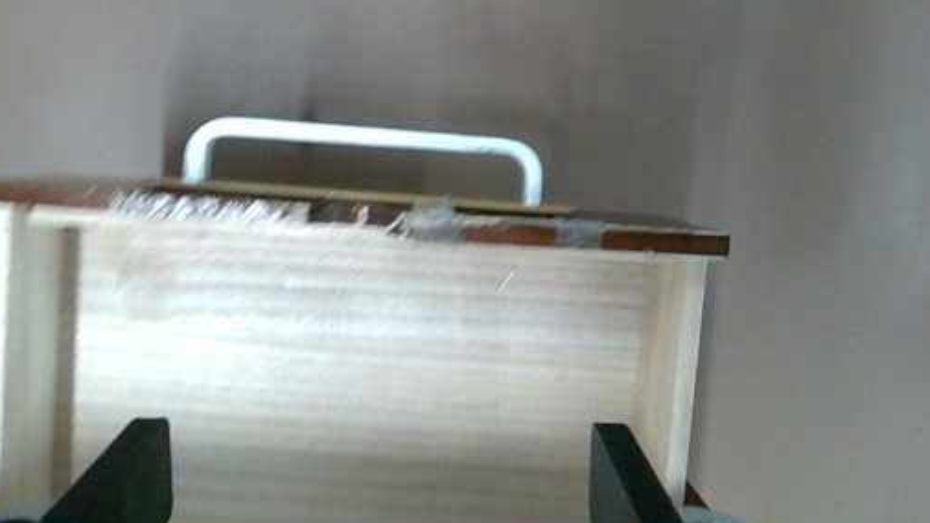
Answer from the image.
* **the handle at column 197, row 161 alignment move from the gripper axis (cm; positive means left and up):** (12.9, 4.4)
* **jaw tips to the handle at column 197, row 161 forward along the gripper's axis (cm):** 27.1
